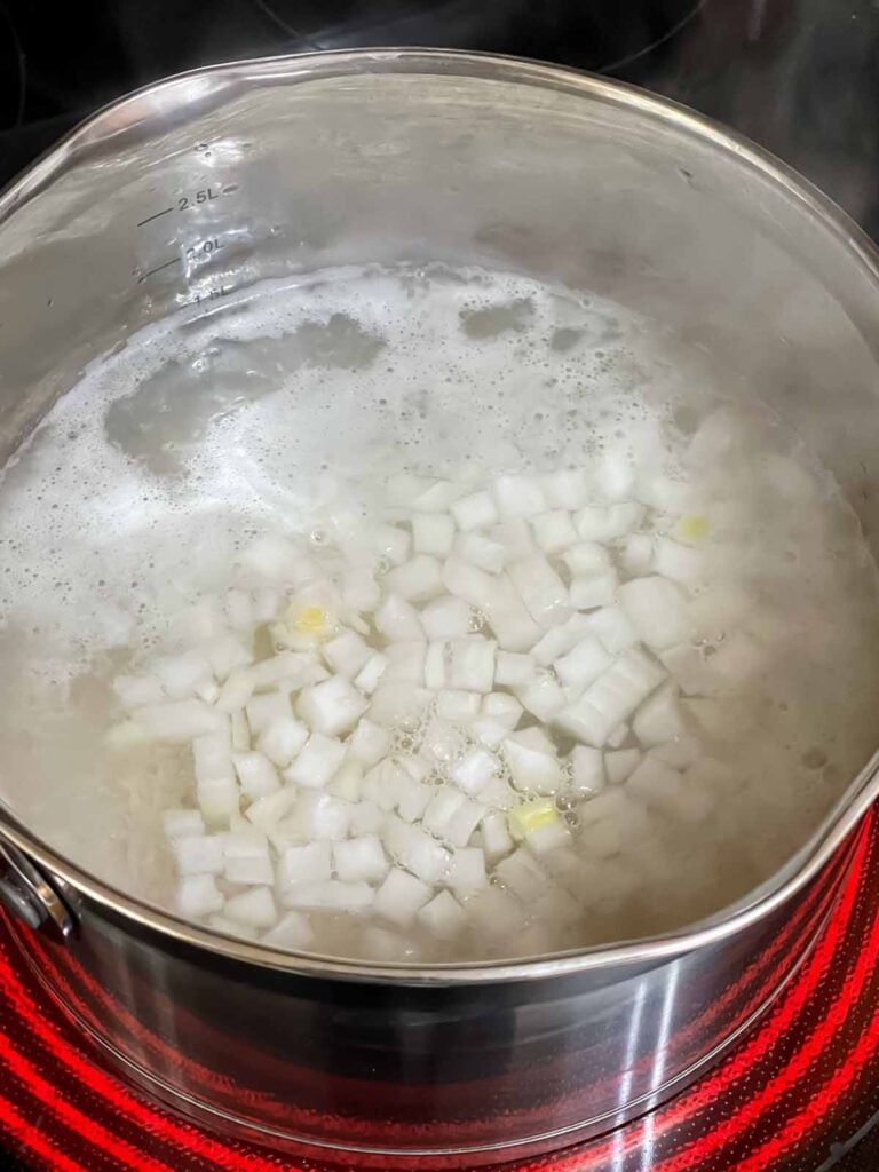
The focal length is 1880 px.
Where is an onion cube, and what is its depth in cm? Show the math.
Pixel: (611, 698)
Edges: (571, 735), (654, 662)
Span in pixels = √((654 − 571)² + (735 − 662)²) = 111 px
Physical span ≈ 2.2 cm
Distance from the camera = focal length × physical span / span in pixels = 1880 × 2.2 / 111 = 37.3 cm
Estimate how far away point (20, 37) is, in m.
0.415
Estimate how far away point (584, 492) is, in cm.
40.6
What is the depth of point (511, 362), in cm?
42.6
